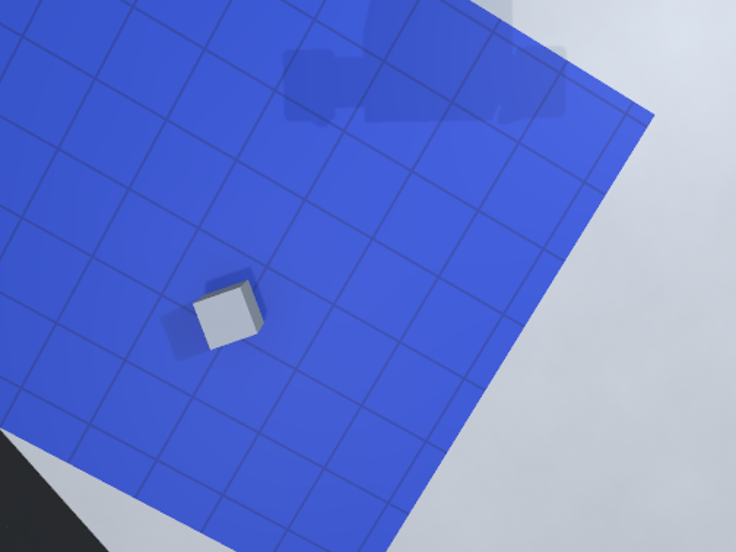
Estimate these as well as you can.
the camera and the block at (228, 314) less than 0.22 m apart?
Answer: nope
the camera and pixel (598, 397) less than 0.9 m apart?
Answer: yep
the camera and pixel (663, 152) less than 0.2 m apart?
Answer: nope
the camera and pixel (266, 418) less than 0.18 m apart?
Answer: nope
